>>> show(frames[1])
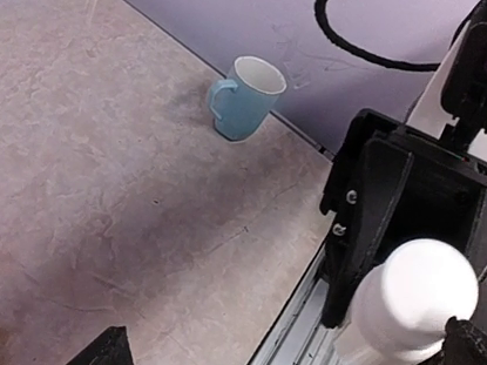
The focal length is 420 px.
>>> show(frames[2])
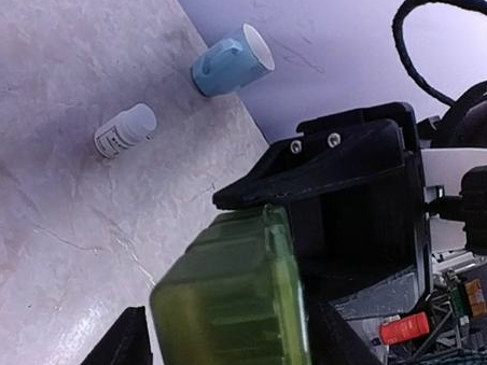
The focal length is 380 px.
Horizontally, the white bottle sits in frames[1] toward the right.
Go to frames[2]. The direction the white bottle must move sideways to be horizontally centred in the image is right.
